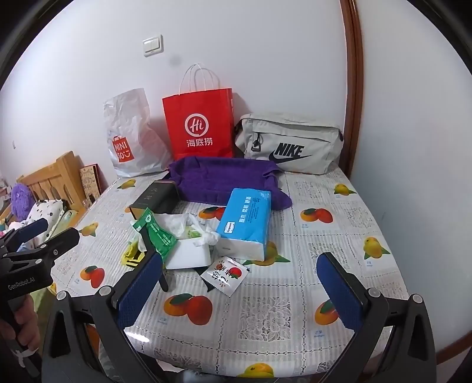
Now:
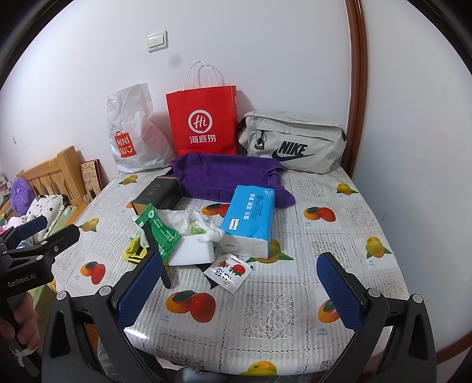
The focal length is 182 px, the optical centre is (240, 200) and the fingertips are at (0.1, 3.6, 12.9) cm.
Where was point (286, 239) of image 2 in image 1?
[282, 241]
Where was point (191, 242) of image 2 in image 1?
[187, 245]
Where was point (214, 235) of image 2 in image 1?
[209, 239]
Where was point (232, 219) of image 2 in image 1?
[227, 222]
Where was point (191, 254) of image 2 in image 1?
[188, 258]
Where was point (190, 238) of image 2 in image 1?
[187, 242]
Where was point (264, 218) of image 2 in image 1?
[260, 220]
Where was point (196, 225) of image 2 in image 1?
[193, 228]
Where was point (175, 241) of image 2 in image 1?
[172, 245]
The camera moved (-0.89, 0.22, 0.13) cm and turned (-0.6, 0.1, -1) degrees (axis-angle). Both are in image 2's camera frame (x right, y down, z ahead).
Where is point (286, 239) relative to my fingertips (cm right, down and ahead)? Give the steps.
In image 1: (282, 241)
Lens distortion: small
Corrected for the turn = (282, 241) rotated by (0.6, -0.1, 1) degrees = (281, 240)
Disparity in x = 281 - 286 = -5 px, too small to triangulate
Estimated depth: about 36.0 cm
Right of the camera: about 9.5 cm
Down from the camera: about 8.1 cm
Offset = (right, down, depth) - fingertips = (9.5, 8.1, 36.0) - (0.1, 3.6, 12.9) = (9.4, 4.5, 23.1) cm
Would the fingertips close on that exact spot? no
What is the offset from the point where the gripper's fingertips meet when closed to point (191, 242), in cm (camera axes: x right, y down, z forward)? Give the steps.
In image 1: (187, 245)
Lens distortion: small
Corrected for the turn = (187, 245) rotated by (0.6, -0.1, 1) degrees = (186, 242)
Disparity in x = 186 - 191 = -5 px, too small to triangulate
Estimated depth: about 29.4 cm
Right of the camera: about -8.2 cm
Down from the camera: about 7.1 cm
Offset = (right, down, depth) - fingertips = (-8.2, 7.1, 29.4) - (0.1, 3.6, 12.9) = (-8.3, 3.5, 16.5) cm
Would the fingertips close on that exact spot? no
